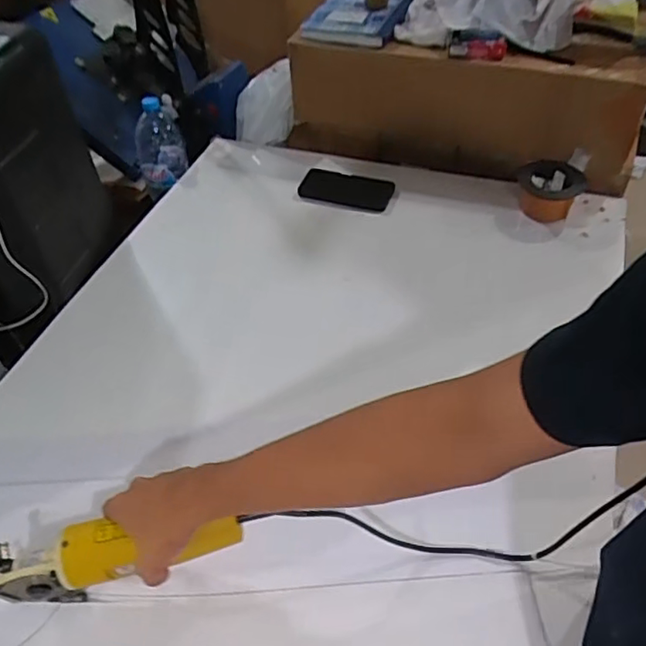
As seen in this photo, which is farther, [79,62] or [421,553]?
[79,62]

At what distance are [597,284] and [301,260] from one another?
1.593 ft

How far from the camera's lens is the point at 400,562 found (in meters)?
0.606

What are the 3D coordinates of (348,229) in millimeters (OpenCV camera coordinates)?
(44, -162, 1039)

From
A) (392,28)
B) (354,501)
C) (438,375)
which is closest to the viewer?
(354,501)

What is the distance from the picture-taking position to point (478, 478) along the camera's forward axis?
1.413 feet

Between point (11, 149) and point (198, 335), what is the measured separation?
0.383 meters

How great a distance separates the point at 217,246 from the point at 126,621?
655mm

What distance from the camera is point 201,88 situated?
122.3 cm

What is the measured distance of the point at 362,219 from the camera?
1034 mm

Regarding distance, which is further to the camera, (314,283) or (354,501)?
(314,283)

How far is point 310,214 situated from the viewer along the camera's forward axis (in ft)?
3.525

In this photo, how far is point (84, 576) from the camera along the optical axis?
0.543m

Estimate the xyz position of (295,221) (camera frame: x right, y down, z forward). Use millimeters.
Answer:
(-49, -183, 1085)

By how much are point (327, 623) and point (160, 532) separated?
19.7 cm

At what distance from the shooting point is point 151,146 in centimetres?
118.3

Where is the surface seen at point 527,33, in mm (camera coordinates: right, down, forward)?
(328, -462, 971)

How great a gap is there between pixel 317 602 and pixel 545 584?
235mm

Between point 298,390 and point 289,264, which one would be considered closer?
point 298,390

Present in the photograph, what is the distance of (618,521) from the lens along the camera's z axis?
592 millimetres

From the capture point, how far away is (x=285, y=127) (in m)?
1.253

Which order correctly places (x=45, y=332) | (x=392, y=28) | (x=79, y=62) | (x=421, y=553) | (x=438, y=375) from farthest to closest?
(x=79, y=62)
(x=392, y=28)
(x=45, y=332)
(x=438, y=375)
(x=421, y=553)

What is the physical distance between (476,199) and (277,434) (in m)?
0.549
